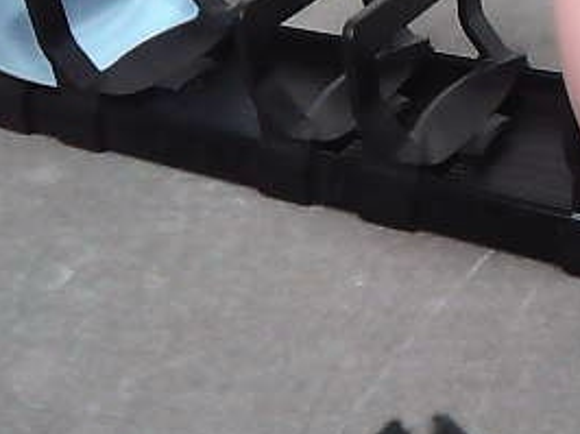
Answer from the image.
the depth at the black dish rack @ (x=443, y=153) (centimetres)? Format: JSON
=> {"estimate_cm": 38}
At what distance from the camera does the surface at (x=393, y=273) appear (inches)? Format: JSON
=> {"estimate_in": 14}
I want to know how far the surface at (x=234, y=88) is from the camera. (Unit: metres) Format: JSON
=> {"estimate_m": 0.48}
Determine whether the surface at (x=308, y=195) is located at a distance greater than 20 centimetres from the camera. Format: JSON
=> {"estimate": true}
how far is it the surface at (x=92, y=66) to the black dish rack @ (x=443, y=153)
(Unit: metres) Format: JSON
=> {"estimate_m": 0.17}
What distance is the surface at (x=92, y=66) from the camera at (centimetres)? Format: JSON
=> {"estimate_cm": 46}
